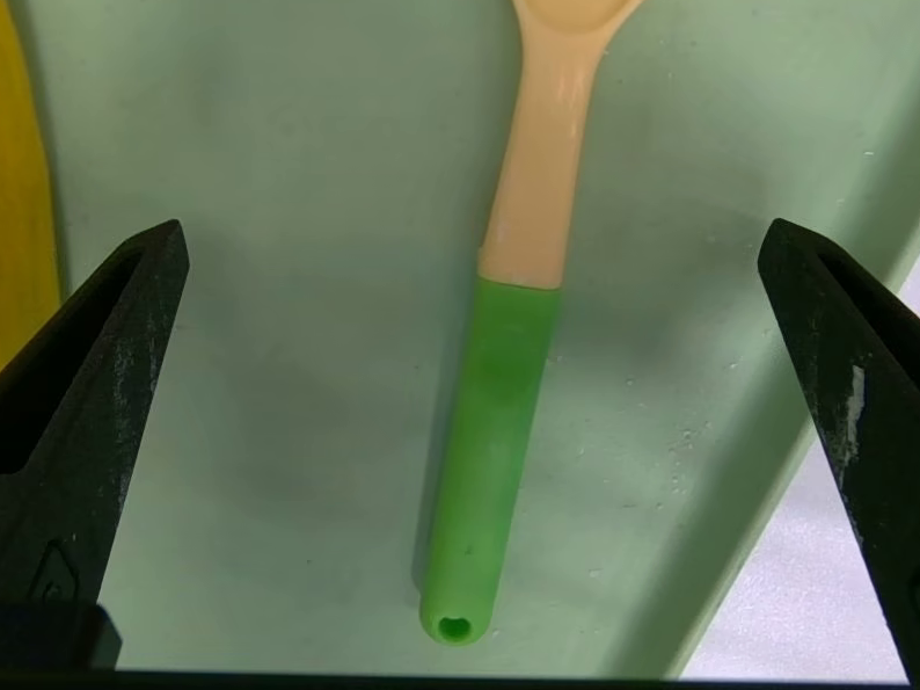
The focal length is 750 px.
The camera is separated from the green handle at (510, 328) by 12.7 centimetres.
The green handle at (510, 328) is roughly 1.4 centimetres across.
